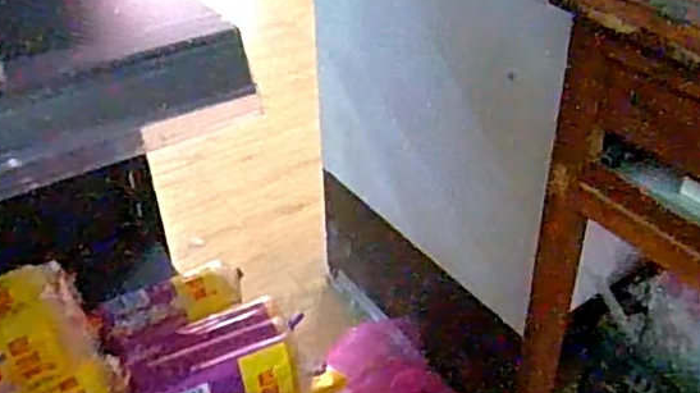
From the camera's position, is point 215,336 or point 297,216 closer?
point 215,336

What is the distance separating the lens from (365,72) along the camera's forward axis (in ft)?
3.529

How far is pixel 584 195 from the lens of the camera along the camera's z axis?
72.9cm

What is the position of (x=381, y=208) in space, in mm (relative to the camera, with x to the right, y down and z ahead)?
(56, 19, 1208)

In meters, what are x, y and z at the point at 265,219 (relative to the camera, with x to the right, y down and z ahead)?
(-0.176, 0.048, 1.592)

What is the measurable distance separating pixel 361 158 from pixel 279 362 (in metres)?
0.700

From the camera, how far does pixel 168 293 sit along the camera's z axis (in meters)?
0.681

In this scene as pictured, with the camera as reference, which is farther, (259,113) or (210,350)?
(259,113)

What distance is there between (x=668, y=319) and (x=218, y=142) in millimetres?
1190

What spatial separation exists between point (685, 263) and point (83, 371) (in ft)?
1.737

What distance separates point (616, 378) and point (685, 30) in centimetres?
59.7

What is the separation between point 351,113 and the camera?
1163mm

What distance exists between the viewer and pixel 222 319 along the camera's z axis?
0.560 meters

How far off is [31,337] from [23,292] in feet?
0.100

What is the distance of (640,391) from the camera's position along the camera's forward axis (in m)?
0.946

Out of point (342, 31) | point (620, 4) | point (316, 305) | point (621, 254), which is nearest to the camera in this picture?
point (620, 4)

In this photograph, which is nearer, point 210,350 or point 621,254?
point 210,350

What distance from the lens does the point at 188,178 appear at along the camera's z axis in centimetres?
171.9

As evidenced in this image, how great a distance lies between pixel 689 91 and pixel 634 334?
0.446 metres

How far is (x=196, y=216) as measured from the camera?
163.0 centimetres

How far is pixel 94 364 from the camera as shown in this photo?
55.0 centimetres

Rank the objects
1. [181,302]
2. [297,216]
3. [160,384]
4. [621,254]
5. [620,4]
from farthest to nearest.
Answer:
[297,216], [621,254], [181,302], [620,4], [160,384]

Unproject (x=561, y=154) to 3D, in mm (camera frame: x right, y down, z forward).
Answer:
(222, -44, 730)
